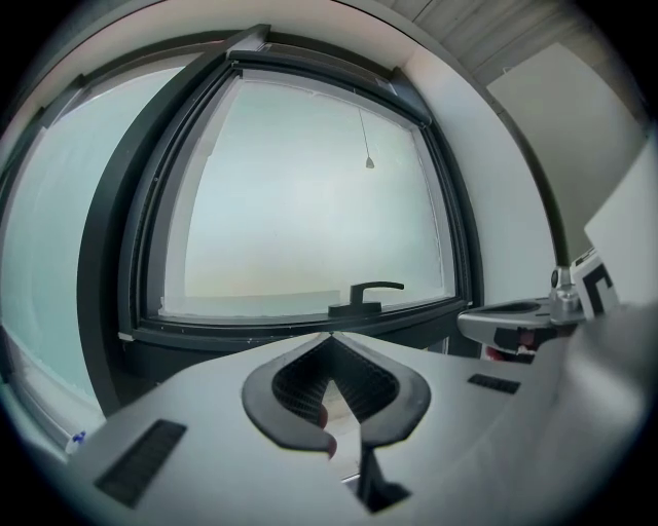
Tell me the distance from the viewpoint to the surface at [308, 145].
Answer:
Somewhere near 35.5 centimeters.
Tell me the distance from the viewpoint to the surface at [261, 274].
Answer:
Somewhere near 28.0 centimeters.
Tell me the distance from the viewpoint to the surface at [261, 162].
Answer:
Somewhere near 30.5 centimeters.
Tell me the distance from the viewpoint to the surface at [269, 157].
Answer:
Somewhere near 31.3 centimeters.
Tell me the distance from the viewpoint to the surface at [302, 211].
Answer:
Somewhere near 32.6 centimeters.
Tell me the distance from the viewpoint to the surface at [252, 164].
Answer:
Somewhere near 29.6 centimeters.
